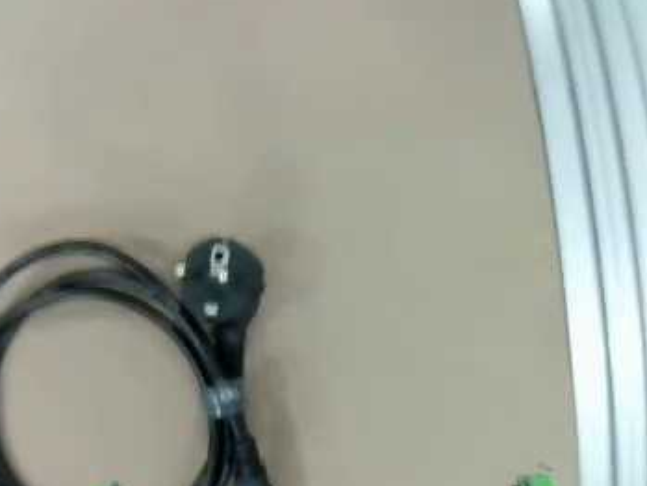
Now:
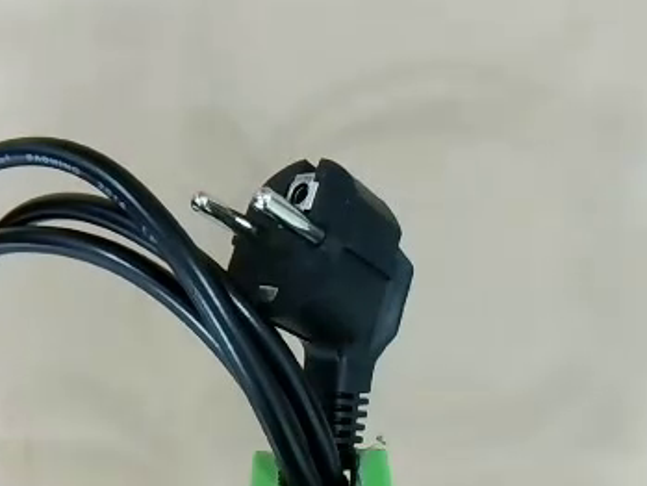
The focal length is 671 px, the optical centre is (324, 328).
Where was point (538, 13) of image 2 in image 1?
[307, 291]
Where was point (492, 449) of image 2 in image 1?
out of view
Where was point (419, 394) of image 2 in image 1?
out of view
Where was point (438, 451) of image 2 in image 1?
out of view
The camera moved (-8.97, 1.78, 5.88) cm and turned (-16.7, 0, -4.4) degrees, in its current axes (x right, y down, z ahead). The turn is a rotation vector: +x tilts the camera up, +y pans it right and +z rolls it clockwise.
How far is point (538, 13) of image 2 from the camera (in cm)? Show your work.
In image 1: (307, 291)
Lens distortion: too large to triangulate
Estimated depth ≈ 24.1 cm
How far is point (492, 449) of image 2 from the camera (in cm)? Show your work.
In image 1: out of view, so can't triangulate
Estimated depth ≈ 30.5 cm
